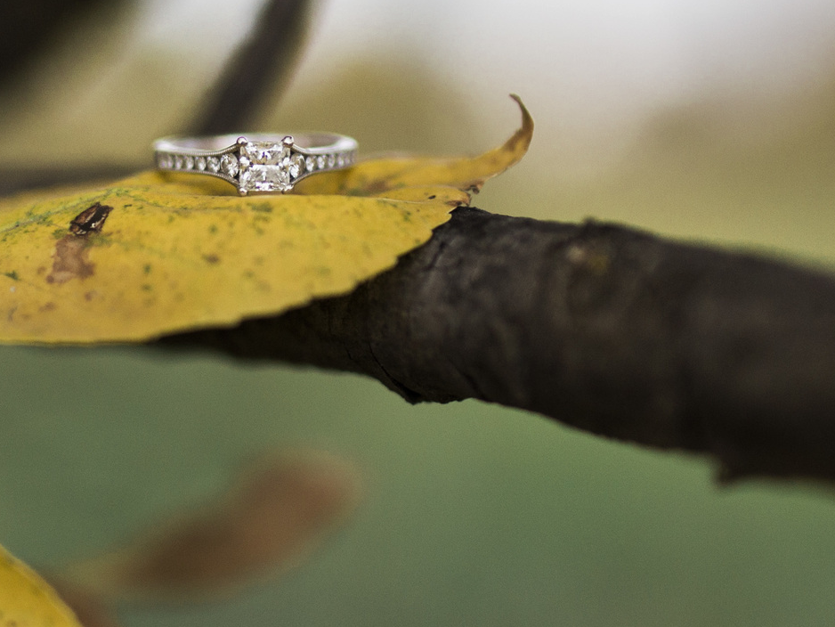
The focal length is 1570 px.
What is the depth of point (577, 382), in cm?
11.1
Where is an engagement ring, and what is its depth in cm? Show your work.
Pixel: (255, 157)
Endpoints: (153, 157), (358, 150)
Apparent size = sqrt((358 - 153)^2 + (157 - 150)^2) = 205 px
Real size ≈ 2.1 cm
Depth = focal length * real size / apparent size = 1570 * 2.1 / 205 = 16.1 cm
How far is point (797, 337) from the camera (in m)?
0.104
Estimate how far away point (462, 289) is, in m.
0.118
